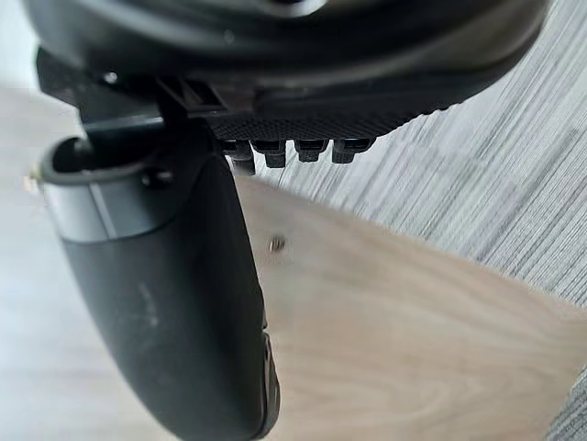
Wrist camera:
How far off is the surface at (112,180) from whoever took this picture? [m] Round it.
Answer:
roughly 0.04 m
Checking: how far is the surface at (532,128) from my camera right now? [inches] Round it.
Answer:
roughly 26 in
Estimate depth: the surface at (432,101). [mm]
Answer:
roughly 57 mm
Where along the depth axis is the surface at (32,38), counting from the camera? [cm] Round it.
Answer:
roughly 10 cm
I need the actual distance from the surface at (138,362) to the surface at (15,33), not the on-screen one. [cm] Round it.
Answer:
roughly 14 cm
